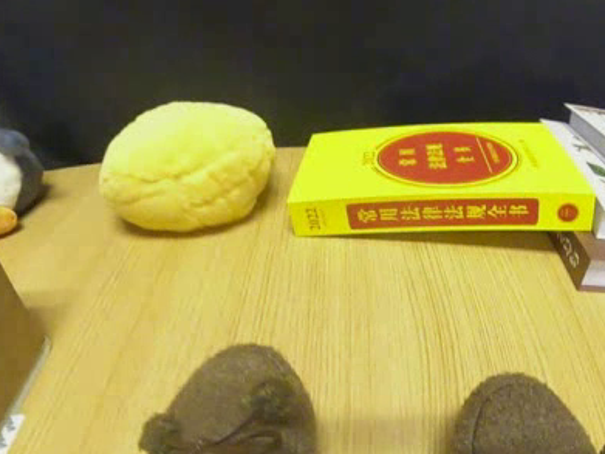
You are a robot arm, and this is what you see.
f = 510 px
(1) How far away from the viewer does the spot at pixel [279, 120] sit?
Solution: 67.7cm.
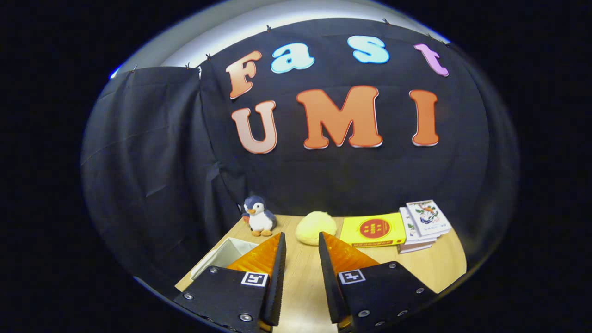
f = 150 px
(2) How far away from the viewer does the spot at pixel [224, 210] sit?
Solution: 99.1cm.
